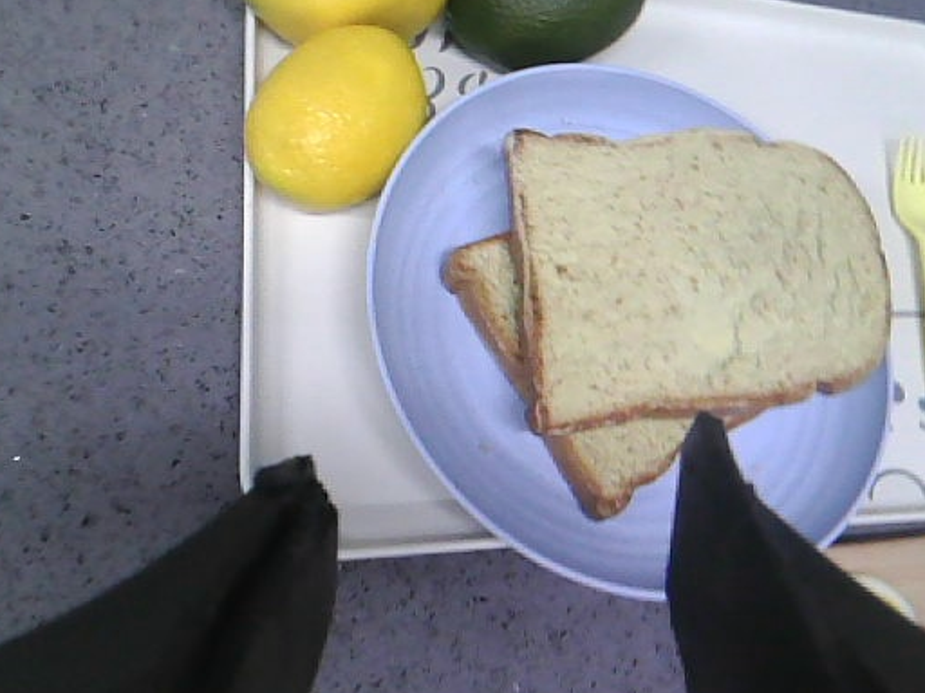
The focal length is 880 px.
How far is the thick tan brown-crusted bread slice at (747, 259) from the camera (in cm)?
34.7
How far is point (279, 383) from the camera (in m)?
0.33
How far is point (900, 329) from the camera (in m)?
0.43
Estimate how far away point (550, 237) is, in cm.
31.9
